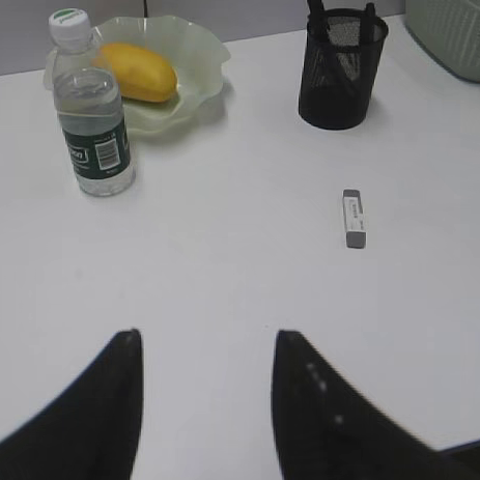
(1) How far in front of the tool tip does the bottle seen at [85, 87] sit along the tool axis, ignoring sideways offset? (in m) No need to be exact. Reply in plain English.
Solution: Along the tool axis, the bottle seen at [85, 87] sits beyond the tool tip by 0.33 m.
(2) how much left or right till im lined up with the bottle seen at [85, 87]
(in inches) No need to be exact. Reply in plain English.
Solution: The lateral move that lines the hand up with the bottle seen at [85, 87] is 4 in to the left.
